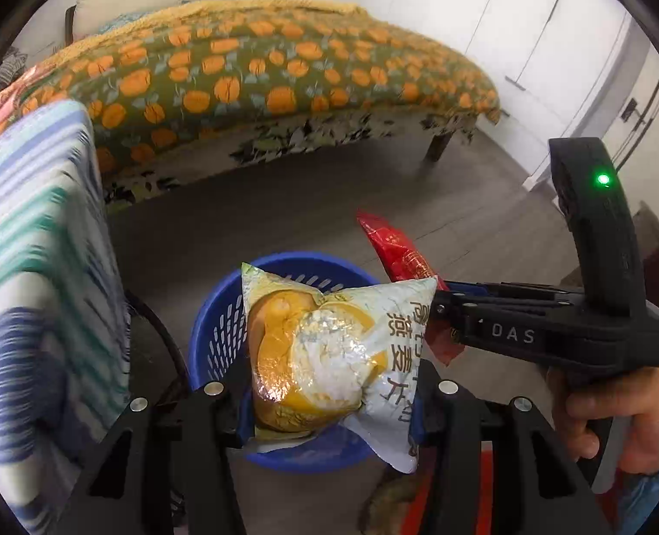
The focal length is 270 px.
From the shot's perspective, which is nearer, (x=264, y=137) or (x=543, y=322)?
(x=543, y=322)

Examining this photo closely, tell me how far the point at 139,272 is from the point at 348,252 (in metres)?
0.523

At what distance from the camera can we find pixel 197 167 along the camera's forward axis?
0.466 metres

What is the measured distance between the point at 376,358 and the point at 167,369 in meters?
0.508

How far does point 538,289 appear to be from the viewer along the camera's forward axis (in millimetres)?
137

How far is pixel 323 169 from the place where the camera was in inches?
32.14

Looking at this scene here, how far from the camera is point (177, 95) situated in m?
0.271

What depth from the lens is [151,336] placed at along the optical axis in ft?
1.454

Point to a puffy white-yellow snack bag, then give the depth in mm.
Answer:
(328, 352), 78 mm

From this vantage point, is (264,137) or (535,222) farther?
(535,222)

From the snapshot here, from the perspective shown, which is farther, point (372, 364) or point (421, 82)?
point (421, 82)

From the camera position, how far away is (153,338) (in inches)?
17.42

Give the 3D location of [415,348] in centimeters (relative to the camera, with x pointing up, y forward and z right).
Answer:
(-2.8, 8.5, 3.0)

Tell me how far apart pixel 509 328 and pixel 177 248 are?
0.656 metres

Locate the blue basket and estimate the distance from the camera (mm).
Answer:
(220, 313), 292 mm

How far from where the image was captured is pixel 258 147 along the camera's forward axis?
0.512 metres

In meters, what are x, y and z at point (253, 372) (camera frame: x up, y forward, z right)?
(-0.034, 0.079, -0.025)

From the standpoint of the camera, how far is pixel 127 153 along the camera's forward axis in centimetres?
27.8

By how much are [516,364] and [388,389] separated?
2.548 feet
